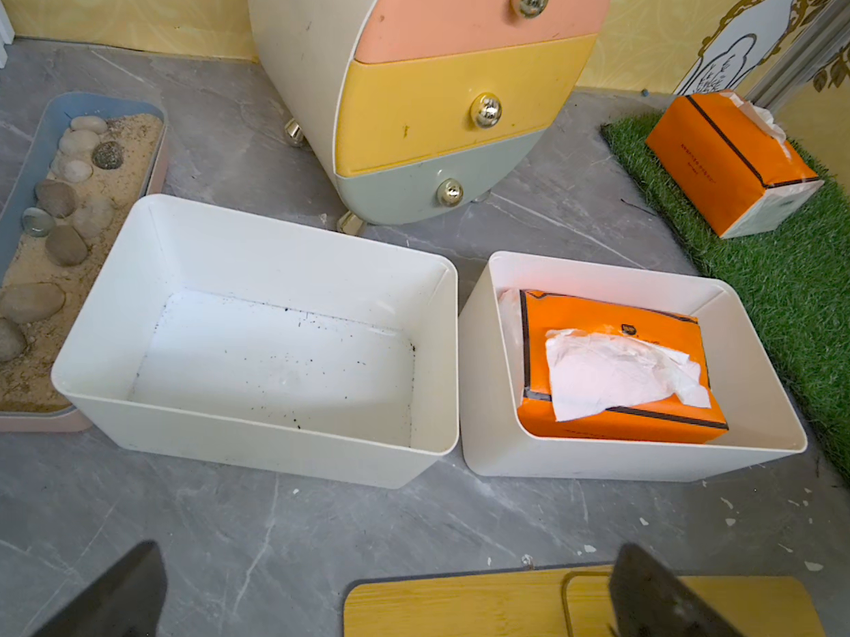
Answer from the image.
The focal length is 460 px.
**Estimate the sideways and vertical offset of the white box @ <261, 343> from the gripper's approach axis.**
93 millimeters left, 95 millimeters down.

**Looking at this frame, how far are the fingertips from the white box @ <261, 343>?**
About 279 millimeters.

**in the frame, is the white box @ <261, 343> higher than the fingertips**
Yes.

